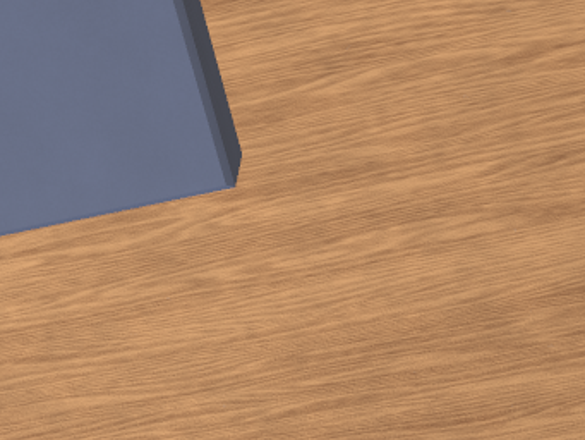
Input: What's the z-distance of pixel (333, 217) from the camera? Use a full sentence.
Output: Pixel (333, 217) lies at roughly 38.5 inches from the camera.
Input: How far off is pixel (141, 323) from whoever took this picture? Use a full sentence.
Output: The depth of pixel (141, 323) is 40.8 inches.
Input: What's the range from the camera to pixel (560, 262)? Use a full sentence.
Output: Pixel (560, 262) appears at a camera distance of 39.1 inches.
Input: Pixel (469, 201) — depth? Use a full sentence.
Output: Pixel (469, 201) lies at roughly 38.0 inches from the camera.
Input: From the camera, how far is pixel (132, 420)? Use a full sentence.
Output: The distance from the camera to pixel (132, 420) comes out to 43.0 inches.
